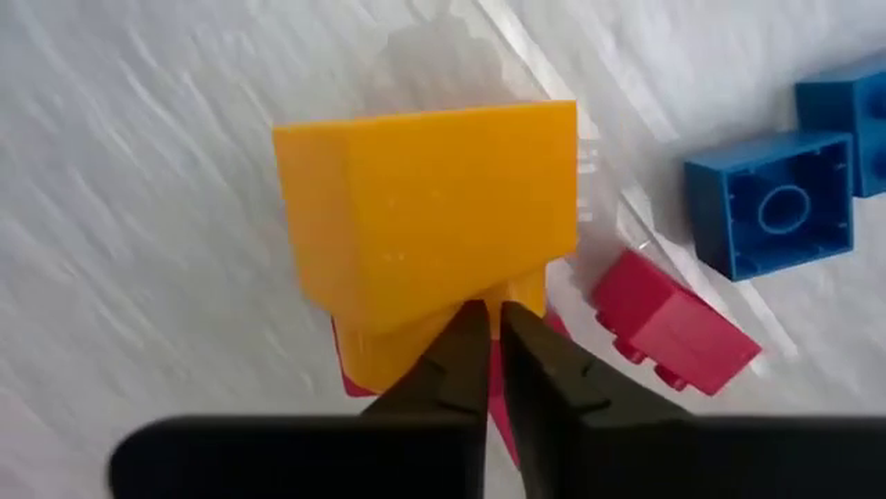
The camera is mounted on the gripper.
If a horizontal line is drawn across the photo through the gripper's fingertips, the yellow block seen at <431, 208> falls above it.
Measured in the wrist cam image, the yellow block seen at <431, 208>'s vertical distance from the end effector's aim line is 3.2 cm up.
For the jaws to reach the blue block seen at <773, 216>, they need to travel 7.9 cm to the right, 2.1 cm up and 2.1 cm forward.
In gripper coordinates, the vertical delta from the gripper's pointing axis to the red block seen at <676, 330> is 0.7 cm down.
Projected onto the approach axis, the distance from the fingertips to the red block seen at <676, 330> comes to 0.8 cm.
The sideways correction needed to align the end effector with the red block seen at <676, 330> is 5.2 cm to the right.
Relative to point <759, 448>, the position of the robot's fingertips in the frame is higher.
